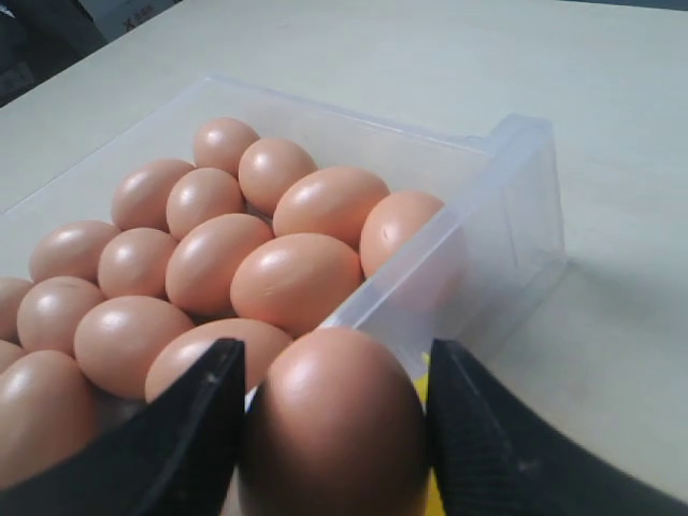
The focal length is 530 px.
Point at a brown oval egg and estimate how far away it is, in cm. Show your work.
Location: (333, 420)
Endpoints: (244, 422), (424, 422)
Size in the image = 424 - 244 = 180 px
Actual size ~ 3.6 cm
Depth = focal length * actual size / size in the image = 530 * 3.6 / 180 = 10.6 cm
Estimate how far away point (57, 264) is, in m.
0.288
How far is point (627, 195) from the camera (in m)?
0.253
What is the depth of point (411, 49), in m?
0.432
